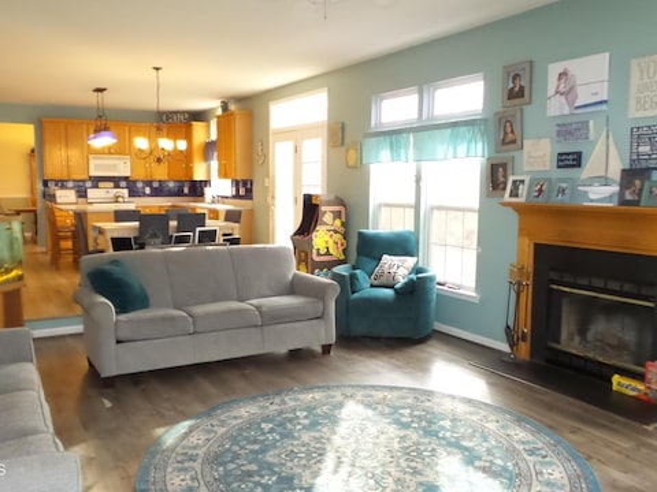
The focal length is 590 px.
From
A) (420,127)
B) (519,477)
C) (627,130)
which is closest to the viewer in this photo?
(519,477)

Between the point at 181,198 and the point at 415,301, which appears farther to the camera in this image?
the point at 181,198

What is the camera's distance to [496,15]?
5.09 m

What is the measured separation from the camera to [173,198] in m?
12.4

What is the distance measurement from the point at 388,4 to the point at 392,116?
2384mm

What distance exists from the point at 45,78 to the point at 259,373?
19.9 feet

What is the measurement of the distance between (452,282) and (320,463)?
128 inches

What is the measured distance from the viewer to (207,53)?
6.66m

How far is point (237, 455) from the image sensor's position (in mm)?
3197

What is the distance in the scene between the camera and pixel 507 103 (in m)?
5.14

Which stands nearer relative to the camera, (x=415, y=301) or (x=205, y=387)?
(x=205, y=387)

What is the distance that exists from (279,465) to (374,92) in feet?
15.7

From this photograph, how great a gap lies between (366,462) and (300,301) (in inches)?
81.0

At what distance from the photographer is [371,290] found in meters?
5.69

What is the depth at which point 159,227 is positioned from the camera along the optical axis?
7.04 meters

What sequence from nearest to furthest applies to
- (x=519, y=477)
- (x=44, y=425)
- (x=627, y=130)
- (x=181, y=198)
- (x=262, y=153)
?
(x=44, y=425), (x=519, y=477), (x=627, y=130), (x=262, y=153), (x=181, y=198)

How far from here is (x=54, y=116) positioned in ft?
36.8

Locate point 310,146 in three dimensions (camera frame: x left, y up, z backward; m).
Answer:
(0.25, 1.37, -8.13)

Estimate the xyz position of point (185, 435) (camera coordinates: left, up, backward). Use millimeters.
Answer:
(845, -1121, -3481)

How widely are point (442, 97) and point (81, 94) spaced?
6756mm

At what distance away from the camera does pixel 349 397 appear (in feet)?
13.4

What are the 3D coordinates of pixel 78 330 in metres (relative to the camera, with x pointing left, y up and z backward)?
(2.50, -0.84, -5.88)

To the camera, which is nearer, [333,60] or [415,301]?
[415,301]
